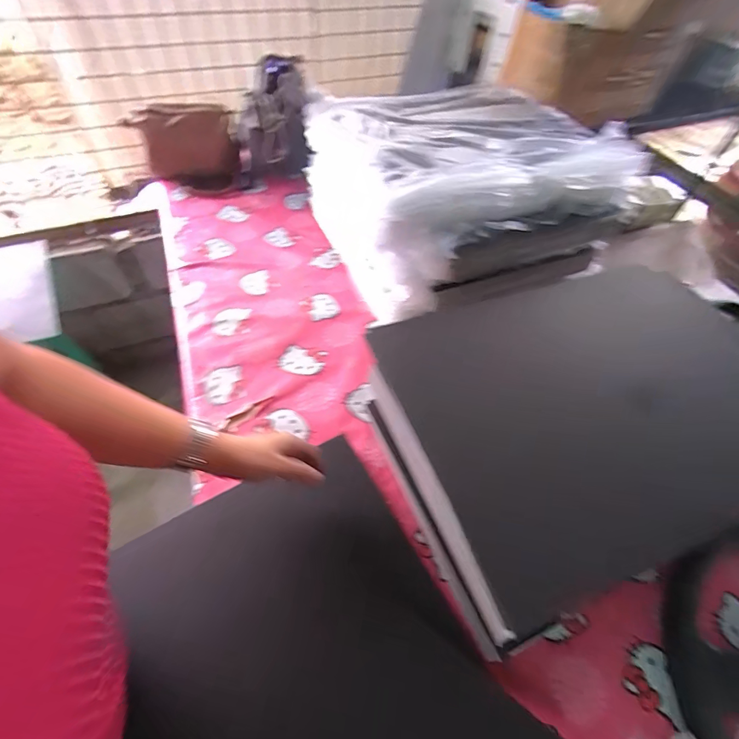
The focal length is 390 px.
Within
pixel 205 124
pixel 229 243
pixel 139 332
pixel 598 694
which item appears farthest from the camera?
pixel 139 332

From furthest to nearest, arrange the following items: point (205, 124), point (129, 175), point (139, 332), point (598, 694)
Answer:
point (129, 175)
point (139, 332)
point (205, 124)
point (598, 694)

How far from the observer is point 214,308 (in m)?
0.817

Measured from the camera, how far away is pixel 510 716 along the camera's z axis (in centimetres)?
45.4

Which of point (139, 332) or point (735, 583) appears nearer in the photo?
point (735, 583)

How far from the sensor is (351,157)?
0.801 m

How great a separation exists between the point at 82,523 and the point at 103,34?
1.269m

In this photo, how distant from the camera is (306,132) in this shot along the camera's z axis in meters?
0.868

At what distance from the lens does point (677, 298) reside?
29.84 inches

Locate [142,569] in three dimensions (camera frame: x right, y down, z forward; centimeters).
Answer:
(-28.2, 24.9, 49.1)

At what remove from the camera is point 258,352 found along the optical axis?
2.470 ft

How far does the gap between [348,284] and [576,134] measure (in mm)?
551

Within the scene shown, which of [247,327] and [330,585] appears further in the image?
[247,327]

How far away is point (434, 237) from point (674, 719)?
2.266 ft

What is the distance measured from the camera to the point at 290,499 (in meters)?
0.560

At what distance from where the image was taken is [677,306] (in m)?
0.769

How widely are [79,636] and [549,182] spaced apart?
0.808 m

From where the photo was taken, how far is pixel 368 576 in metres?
0.540

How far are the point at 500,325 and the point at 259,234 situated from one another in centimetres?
60.5

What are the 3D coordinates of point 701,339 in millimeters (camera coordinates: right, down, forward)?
(659, -59, 784)

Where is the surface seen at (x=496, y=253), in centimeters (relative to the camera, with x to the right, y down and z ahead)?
(21.3, -19.4, 66.0)

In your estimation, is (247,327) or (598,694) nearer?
(598,694)

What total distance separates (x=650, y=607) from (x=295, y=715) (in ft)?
1.545
